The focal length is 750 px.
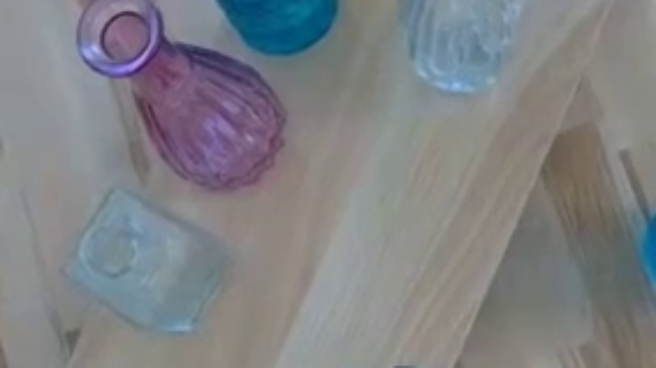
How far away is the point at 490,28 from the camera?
39.8 cm

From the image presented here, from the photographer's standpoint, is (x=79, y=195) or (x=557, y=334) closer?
(x=557, y=334)

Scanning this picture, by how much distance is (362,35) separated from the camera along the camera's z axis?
1.409 feet

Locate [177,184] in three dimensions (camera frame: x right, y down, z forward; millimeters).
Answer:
(-86, 1, 428)

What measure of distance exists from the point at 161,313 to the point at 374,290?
115 mm

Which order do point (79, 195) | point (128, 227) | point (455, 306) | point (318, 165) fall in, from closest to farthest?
point (128, 227), point (455, 306), point (318, 165), point (79, 195)

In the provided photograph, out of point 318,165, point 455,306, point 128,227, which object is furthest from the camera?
point 318,165

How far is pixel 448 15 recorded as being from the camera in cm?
39.0

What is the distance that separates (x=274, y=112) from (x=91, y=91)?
159 millimetres

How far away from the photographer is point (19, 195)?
49.1cm

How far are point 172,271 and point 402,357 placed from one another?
130 millimetres

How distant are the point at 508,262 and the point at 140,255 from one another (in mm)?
212

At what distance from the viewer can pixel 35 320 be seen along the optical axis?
0.47m

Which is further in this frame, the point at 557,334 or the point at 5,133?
the point at 5,133

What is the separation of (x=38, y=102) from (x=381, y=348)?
28.4 cm

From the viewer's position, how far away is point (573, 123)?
0.45 meters

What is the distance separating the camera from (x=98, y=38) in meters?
0.29

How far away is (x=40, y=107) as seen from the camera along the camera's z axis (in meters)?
0.50

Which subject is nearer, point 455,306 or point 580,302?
point 455,306

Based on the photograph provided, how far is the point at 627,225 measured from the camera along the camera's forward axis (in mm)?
429

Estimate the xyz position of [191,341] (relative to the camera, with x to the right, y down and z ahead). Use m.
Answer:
(-0.076, 0.088, 0.409)

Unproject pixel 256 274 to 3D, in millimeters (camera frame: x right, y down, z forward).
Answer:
(-40, 50, 411)

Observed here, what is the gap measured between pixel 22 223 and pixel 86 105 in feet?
0.29
